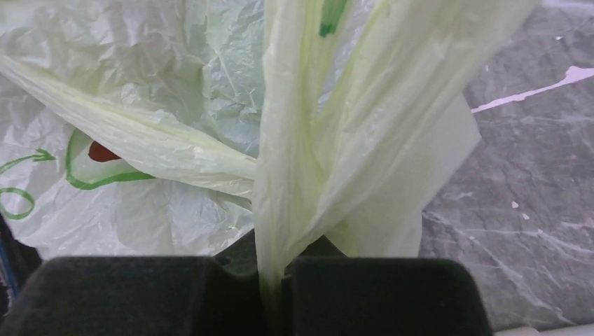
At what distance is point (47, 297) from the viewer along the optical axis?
0.031 meters

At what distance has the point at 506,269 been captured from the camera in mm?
209

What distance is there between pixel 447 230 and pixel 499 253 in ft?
0.121

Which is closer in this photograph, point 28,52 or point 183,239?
point 28,52

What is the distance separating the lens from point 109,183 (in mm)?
192

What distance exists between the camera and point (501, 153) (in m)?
0.204

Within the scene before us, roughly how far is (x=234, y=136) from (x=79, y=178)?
0.101m

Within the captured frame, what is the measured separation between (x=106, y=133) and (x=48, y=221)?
8.7 centimetres

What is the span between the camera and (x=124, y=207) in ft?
0.631

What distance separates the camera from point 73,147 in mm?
190

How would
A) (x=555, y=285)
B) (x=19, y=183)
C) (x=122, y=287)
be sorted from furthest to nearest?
(x=555, y=285) > (x=19, y=183) > (x=122, y=287)

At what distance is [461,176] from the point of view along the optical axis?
0.687 feet

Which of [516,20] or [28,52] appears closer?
[28,52]

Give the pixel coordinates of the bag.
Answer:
[294, 176]

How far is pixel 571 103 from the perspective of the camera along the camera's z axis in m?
0.194

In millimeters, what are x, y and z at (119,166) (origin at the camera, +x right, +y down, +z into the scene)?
(-117, 0, 193)

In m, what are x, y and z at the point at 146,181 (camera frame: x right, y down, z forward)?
(-0.102, 0.010, 0.198)

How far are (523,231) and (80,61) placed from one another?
0.946 ft
